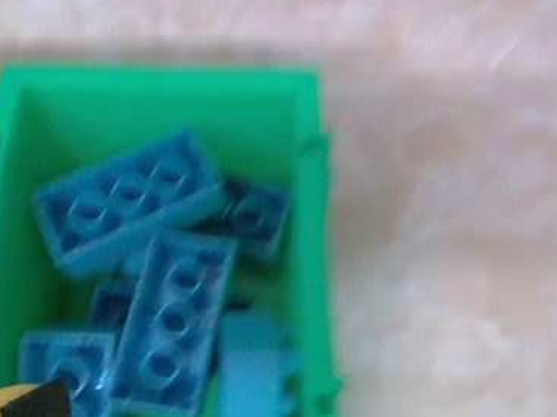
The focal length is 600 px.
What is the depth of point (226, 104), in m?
0.234
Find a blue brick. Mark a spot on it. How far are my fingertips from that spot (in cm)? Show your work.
Where the fingertips would meet: pixel (356, 415), depth: about 9.3 cm
Blue brick: pixel (103, 211), depth: about 22.4 cm
Forward = object depth - fingertip depth = 22.4 - 9.3 = 13.1 cm
Right of the fingertips: about -9.4 cm
Down from the fingertips: about -2.7 cm
Straight-line distance = sqrt(forward^2 + right^2 + down^2) = sqrt(13.1^2 + (-9.4)^2 + (-2.7)^2) = 16.3 cm
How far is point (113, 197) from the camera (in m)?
0.226
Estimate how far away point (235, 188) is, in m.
0.267
